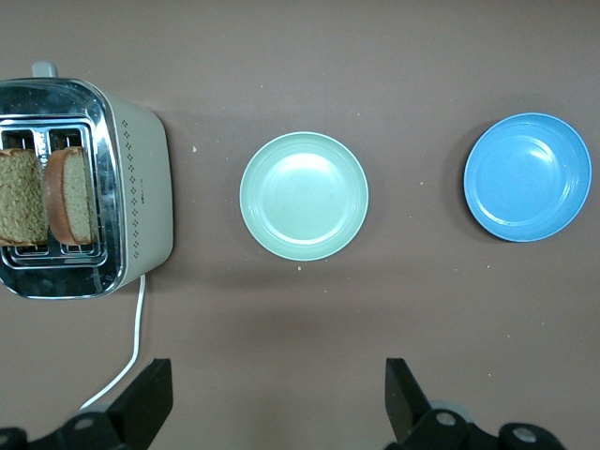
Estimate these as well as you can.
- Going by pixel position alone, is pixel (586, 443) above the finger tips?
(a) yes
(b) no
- (b) no
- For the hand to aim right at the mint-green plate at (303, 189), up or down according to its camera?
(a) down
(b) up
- (b) up
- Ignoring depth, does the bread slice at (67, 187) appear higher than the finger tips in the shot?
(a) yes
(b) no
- (a) yes
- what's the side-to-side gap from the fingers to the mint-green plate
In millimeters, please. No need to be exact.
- right: 10 mm
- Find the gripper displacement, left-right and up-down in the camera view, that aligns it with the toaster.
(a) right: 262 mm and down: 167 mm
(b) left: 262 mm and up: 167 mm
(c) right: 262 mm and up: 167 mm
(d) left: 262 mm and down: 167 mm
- (b) left: 262 mm and up: 167 mm
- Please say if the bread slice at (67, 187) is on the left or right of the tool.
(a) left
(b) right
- (a) left
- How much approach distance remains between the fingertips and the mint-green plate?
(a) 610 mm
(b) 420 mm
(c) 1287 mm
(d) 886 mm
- (b) 420 mm
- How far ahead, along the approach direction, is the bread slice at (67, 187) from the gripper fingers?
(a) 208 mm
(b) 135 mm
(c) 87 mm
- (a) 208 mm
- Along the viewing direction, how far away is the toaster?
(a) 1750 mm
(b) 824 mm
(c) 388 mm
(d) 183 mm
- (c) 388 mm
